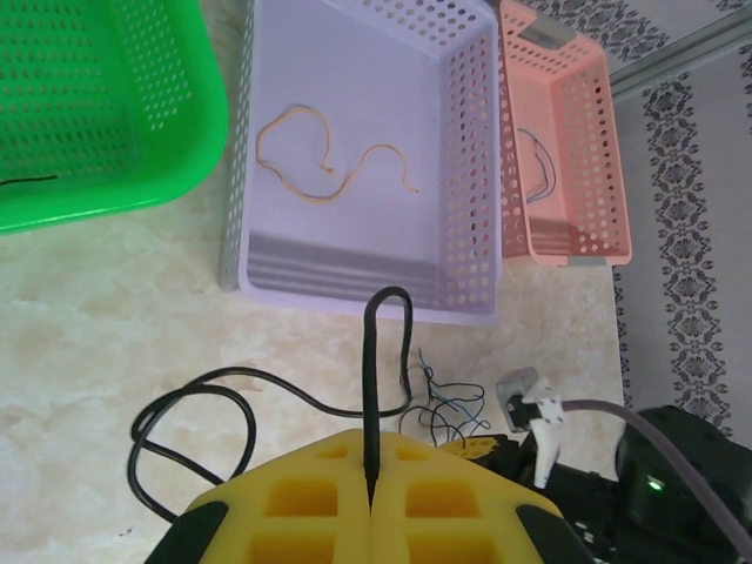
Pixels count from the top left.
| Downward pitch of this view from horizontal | 55° |
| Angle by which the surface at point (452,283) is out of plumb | 3° |
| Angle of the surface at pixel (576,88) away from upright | 3° |
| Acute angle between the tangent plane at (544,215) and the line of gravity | 90° |
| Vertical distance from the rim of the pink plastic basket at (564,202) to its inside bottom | 8.0 cm |
